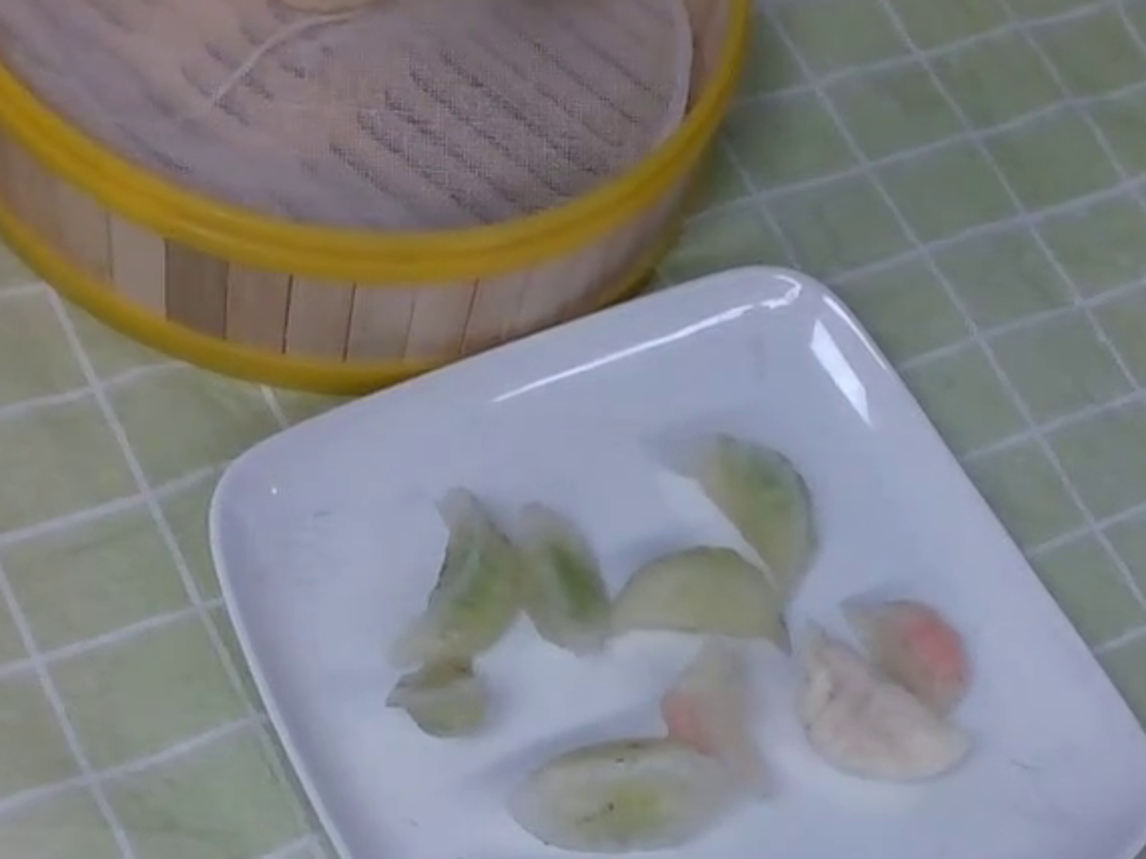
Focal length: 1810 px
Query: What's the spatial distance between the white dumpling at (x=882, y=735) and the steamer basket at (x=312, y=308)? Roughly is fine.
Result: 209 mm
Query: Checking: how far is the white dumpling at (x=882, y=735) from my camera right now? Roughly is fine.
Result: 534 mm
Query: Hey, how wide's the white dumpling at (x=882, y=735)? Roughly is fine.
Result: 30 mm
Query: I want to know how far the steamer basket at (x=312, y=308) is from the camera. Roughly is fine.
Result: 531 mm
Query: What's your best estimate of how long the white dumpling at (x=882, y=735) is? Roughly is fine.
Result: 48 mm
